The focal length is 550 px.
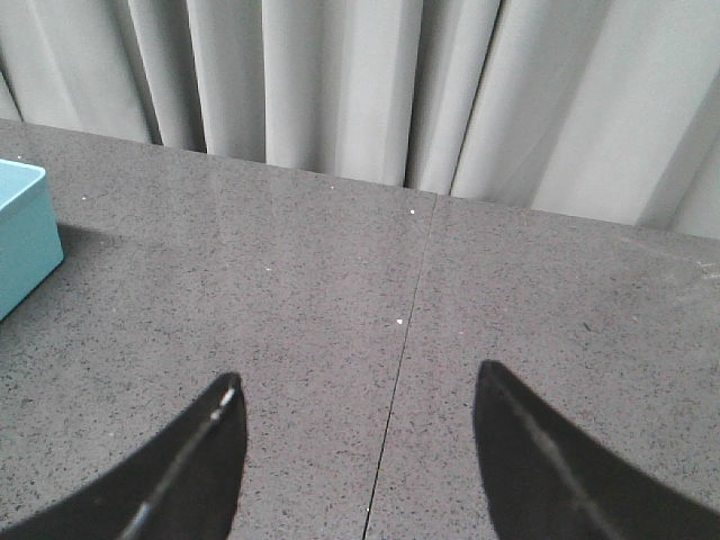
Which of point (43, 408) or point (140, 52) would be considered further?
point (140, 52)

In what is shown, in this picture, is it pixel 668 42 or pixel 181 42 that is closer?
pixel 668 42

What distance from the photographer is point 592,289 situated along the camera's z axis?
1.915 feet

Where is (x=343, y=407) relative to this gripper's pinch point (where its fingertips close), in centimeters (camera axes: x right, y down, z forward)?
(-1.4, 9.2, 33.8)

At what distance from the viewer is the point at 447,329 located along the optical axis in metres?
0.53

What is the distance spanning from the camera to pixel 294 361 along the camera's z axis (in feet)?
1.60

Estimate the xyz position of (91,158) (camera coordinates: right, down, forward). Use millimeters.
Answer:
(-341, -127, 719)

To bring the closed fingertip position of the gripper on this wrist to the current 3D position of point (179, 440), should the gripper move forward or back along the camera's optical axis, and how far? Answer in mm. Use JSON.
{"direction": "back", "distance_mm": 32}

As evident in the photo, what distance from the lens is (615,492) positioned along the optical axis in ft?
0.22

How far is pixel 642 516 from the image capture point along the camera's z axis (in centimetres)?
6.2

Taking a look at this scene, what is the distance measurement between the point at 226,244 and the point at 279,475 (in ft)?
0.90

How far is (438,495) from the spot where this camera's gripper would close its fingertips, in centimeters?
32.5

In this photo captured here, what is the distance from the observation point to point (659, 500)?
66 millimetres

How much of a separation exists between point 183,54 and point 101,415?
47.1 centimetres

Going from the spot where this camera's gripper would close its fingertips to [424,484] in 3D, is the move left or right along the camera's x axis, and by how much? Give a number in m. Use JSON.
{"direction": "right", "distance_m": 0.047}

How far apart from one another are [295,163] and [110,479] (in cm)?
68.7

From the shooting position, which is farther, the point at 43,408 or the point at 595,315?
the point at 595,315

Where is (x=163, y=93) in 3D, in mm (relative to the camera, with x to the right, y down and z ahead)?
(-250, -211, 722)

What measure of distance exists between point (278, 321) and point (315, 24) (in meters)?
0.35

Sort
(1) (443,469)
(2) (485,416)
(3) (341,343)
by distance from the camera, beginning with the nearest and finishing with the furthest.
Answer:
(2) (485,416), (1) (443,469), (3) (341,343)

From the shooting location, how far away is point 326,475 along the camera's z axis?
1.347 ft

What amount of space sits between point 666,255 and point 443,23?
36.1 centimetres

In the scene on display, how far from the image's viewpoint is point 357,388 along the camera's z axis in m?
0.47

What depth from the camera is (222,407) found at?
0.09 meters

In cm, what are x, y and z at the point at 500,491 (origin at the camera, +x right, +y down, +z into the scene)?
(2.5, 4.1, 9.8)

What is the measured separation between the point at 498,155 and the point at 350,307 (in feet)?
0.92

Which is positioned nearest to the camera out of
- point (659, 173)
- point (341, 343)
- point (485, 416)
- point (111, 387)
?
point (485, 416)
